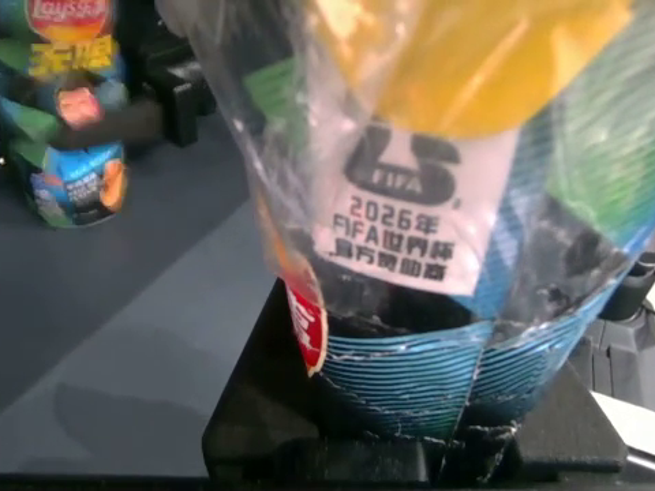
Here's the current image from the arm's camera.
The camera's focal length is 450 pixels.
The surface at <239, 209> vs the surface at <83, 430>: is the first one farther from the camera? Yep.
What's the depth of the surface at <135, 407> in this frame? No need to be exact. 10 inches.
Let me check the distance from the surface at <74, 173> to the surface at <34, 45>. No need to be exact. 3 inches.
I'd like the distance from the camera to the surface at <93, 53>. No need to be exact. 11 inches.
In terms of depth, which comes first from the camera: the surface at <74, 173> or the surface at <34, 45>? The surface at <34, 45>.
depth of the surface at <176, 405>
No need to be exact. 10 inches.
